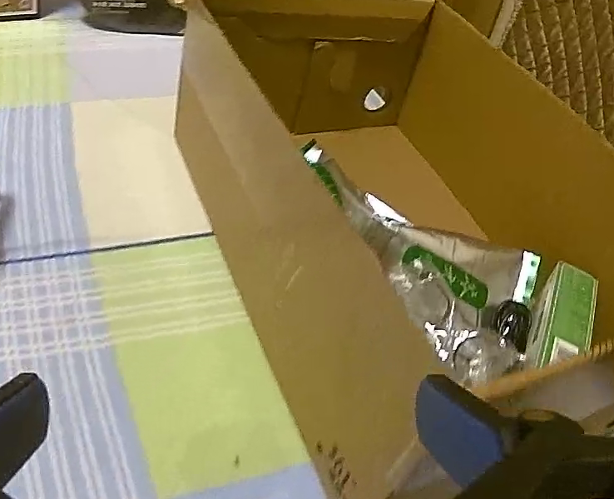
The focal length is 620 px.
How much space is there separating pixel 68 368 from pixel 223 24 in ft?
0.836

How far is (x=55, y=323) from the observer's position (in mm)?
327

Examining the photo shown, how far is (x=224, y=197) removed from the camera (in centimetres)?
37.3

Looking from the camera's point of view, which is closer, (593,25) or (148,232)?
(148,232)

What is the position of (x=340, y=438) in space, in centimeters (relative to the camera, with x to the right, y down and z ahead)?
(1.6, 8.4, 26.8)

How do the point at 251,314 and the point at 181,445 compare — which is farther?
the point at 251,314

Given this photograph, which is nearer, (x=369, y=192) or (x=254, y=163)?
(x=254, y=163)

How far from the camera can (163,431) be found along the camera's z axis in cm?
29.7

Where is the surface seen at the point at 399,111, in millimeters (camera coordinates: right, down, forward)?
(85, -123, 547)

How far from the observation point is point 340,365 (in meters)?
0.259

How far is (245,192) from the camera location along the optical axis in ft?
1.101

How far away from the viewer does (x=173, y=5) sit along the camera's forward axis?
1.910ft

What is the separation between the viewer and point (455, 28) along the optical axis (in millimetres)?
461

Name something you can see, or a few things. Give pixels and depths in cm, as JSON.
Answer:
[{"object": "cardboard box", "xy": [288, 234], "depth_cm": 29.0}, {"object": "green carton", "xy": [571, 313], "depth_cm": 33.9}, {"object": "checked tablecloth", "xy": [96, 334], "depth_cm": 33.0}]

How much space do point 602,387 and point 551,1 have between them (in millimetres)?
761

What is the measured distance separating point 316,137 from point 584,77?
0.514 m

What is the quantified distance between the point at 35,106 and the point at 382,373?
38.2cm

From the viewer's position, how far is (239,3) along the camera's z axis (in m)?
0.407
